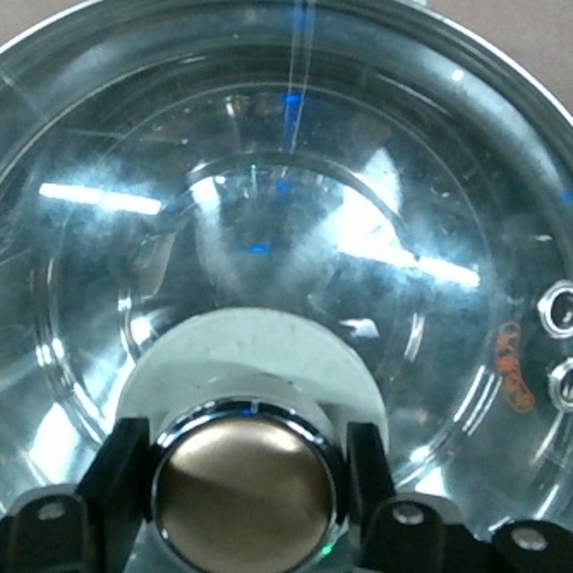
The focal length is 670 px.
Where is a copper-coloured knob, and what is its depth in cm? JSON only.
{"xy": [246, 506], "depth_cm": 14.2}
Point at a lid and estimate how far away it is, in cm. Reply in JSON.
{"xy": [249, 205], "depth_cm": 20.6}
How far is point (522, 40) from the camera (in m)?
0.310
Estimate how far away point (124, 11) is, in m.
0.181
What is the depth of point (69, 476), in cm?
21.7
